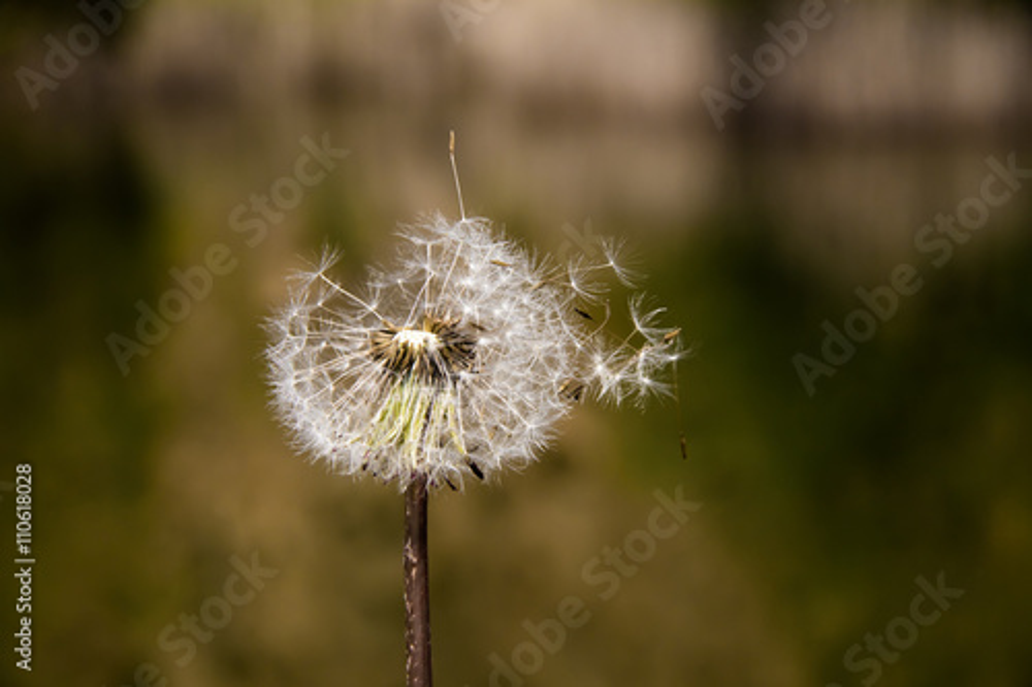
point 925,333–the dandelion stem at pixel 417,584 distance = 0.096 m
the dandelion stem at pixel 417,584 observed depth = 0.197 m
true distance point 159,265 to point 597,547 = 0.087 m
camera-to-point 597,547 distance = 0.239 m
point 159,265 camera distance = 0.238 m
depth of point 607,426 = 0.238 m
